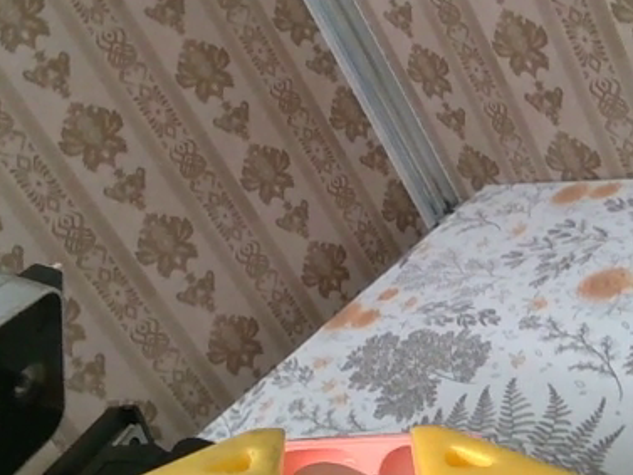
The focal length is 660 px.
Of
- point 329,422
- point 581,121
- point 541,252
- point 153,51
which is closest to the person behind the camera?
point 329,422

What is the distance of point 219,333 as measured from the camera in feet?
2.426

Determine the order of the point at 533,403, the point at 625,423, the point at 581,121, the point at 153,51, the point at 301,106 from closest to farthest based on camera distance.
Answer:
1. the point at 625,423
2. the point at 533,403
3. the point at 581,121
4. the point at 153,51
5. the point at 301,106

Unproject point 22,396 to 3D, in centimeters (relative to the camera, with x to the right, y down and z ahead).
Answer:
(-6.6, 3.6, 15.0)

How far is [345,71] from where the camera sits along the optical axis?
2.643ft

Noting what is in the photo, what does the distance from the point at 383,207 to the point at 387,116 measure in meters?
0.115

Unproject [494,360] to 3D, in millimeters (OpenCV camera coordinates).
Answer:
(135, 92, 495)

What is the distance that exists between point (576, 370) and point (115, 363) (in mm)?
457

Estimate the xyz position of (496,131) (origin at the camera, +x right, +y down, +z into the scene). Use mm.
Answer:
(204, -120, 732)

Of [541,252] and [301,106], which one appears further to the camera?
[301,106]

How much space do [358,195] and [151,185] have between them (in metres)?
0.258

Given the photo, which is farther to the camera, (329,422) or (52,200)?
(52,200)

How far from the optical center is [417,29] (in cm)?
73.1

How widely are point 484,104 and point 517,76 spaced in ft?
0.216

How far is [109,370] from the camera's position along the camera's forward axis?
0.684 m

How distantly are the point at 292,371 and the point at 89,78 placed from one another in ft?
1.182

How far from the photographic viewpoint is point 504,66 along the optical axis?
26.13 inches

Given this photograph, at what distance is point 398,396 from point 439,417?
54mm

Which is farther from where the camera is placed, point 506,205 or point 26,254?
point 506,205

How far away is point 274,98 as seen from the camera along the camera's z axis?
2.514ft

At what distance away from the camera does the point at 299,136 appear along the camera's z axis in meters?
0.782

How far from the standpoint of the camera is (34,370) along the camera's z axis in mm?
151

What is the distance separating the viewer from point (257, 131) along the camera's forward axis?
29.79 inches
